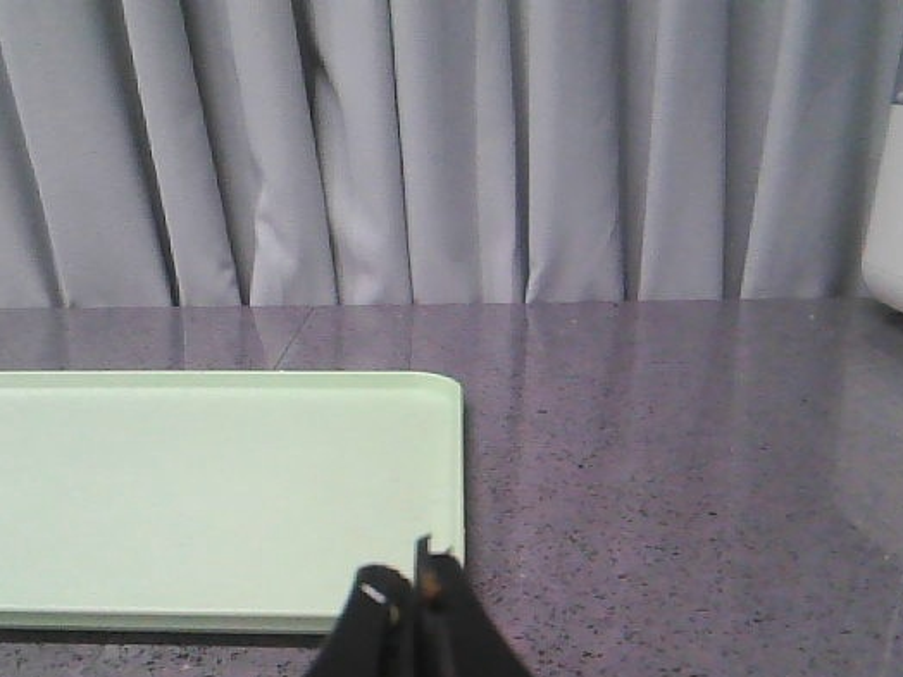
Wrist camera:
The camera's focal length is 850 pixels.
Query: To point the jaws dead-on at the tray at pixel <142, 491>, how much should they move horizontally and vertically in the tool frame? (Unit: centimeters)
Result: 12.5 cm to the left, 11.5 cm down
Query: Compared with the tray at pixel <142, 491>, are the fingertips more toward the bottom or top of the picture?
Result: bottom
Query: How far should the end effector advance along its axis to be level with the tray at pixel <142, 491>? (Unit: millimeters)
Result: 264 mm
